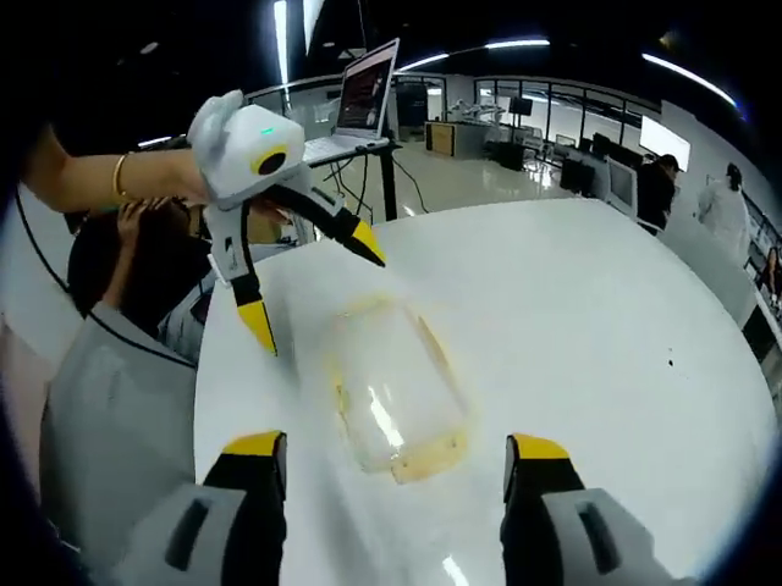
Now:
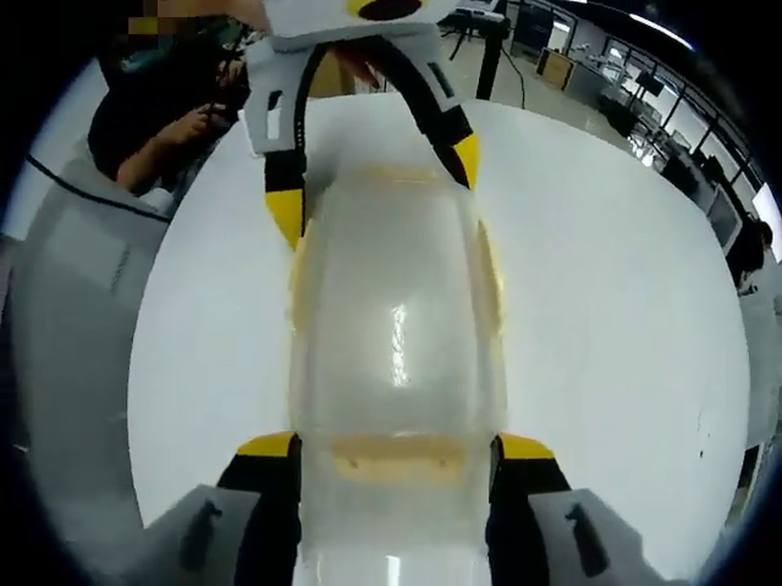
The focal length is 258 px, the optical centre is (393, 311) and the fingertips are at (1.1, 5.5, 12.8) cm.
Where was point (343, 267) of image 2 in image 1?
[353, 377]
